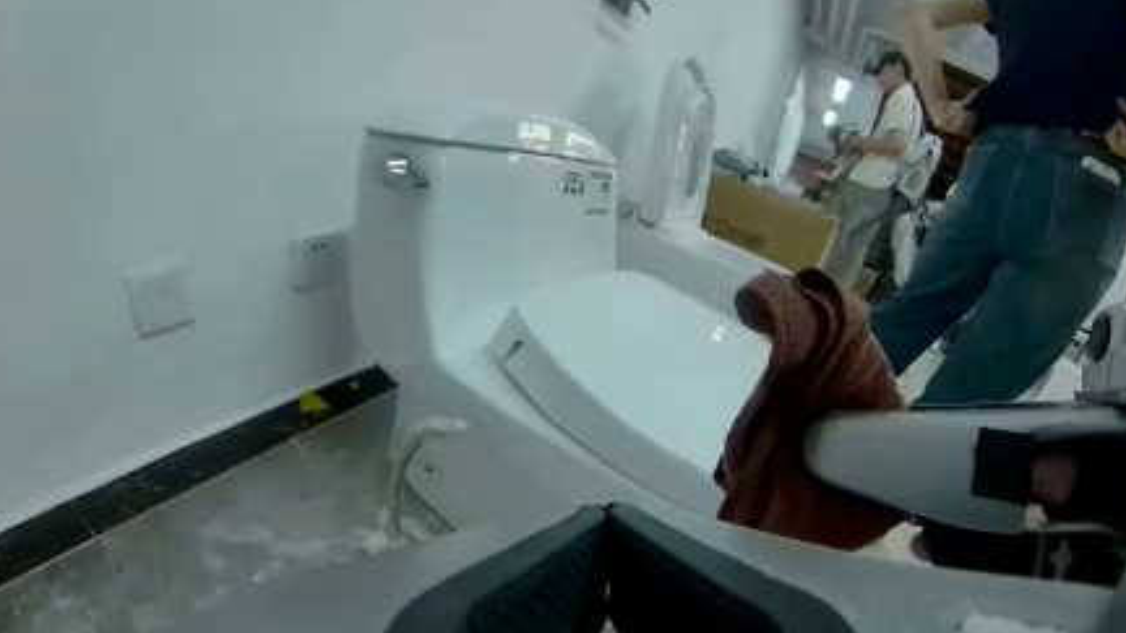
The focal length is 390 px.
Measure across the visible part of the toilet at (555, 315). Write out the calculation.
Physical size: about 51.4 cm
Opposite edges: (357, 323), (719, 310)
Size in the image = sqrt((719 - 357)^2 + (323 - 310)^2) = 362 px
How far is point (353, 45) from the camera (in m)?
0.47
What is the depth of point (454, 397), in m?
0.40
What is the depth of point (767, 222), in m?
1.63
